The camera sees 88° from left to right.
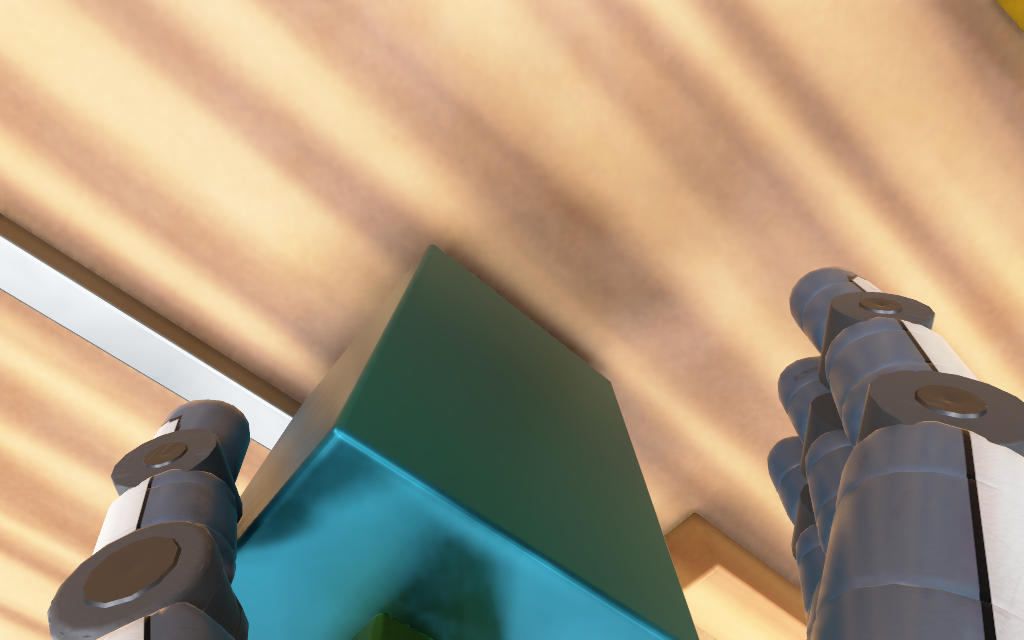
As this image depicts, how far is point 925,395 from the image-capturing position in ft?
0.226

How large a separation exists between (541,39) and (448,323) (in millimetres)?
113

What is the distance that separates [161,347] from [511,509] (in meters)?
0.194

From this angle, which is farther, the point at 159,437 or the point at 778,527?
the point at 778,527

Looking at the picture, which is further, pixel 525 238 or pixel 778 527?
pixel 778 527

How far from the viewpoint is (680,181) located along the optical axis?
21.4cm

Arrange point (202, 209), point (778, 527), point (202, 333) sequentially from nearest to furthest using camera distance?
point (202, 209)
point (202, 333)
point (778, 527)

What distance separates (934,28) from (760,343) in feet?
0.437

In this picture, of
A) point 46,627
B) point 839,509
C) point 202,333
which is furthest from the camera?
point 46,627

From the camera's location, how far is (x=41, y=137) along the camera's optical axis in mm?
207

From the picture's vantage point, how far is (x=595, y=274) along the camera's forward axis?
0.230 metres

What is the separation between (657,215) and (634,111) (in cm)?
4.2

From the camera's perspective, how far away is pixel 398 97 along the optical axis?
0.202 meters

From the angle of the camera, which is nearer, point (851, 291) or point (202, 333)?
point (851, 291)

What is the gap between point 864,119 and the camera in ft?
0.673

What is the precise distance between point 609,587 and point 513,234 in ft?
0.474

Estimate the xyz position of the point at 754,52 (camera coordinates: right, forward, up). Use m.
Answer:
(0.090, 0.196, 0.099)

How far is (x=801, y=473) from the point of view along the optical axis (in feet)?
0.415

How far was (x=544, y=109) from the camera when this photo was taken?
0.204 metres

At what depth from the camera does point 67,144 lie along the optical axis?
0.208 m

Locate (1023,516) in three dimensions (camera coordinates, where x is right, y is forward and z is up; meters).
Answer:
(0.049, 0.051, -0.019)

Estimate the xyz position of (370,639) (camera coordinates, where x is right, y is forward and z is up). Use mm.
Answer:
(-28, 106, -64)

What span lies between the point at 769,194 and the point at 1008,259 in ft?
0.366
